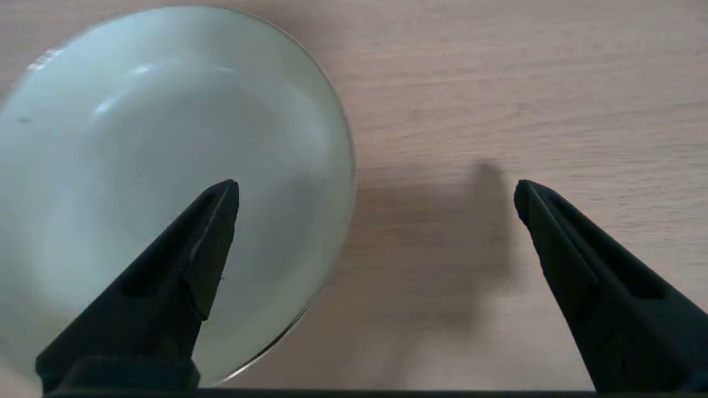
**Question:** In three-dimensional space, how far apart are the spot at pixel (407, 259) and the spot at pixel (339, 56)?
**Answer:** About 0.090 meters.

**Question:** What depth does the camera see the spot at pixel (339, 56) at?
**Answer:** Approximately 0.155 meters.

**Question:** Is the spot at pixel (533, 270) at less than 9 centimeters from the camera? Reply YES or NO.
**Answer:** NO

